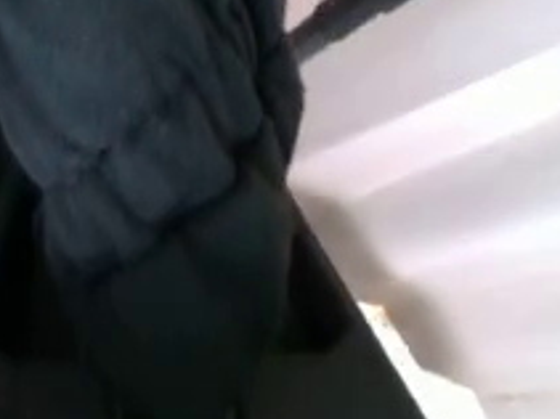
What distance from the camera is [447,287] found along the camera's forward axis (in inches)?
51.43

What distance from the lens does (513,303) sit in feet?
4.125

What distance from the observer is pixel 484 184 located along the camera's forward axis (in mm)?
1088

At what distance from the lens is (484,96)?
97.8 cm

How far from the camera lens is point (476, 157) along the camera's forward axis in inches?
41.81

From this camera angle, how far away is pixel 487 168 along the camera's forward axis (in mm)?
1064

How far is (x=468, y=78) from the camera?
962 mm

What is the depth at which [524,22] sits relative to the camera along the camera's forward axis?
872mm

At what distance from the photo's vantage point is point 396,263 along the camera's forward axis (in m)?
1.323
